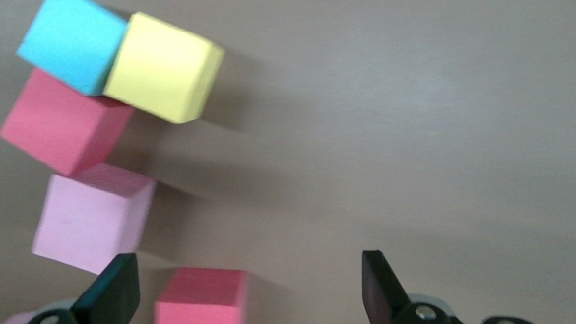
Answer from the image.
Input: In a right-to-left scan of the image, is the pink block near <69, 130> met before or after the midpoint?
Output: after
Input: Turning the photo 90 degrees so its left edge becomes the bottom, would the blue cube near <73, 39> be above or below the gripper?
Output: below
